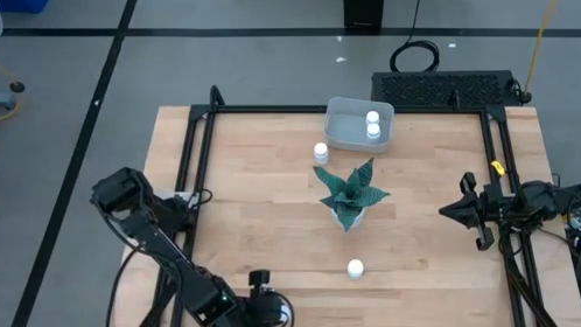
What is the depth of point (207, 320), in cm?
70.1
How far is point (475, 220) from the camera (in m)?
0.817
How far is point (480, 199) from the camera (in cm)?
85.3
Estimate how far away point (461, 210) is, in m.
0.838
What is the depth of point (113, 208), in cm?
66.9
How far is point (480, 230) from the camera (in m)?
0.822
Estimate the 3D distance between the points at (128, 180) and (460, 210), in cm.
67.7
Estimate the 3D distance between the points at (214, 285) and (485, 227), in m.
0.566
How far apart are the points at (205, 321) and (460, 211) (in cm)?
57.3
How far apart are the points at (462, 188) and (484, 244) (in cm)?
17.0
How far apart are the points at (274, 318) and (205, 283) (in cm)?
16.9
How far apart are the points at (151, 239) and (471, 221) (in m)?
0.650
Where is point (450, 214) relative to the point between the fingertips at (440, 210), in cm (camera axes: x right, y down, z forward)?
2.2, 0.7, -0.7
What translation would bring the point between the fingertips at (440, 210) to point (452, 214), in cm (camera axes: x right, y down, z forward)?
2.4, 0.7, -0.8
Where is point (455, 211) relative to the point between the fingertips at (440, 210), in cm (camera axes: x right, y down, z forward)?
3.1, 0.1, -1.1
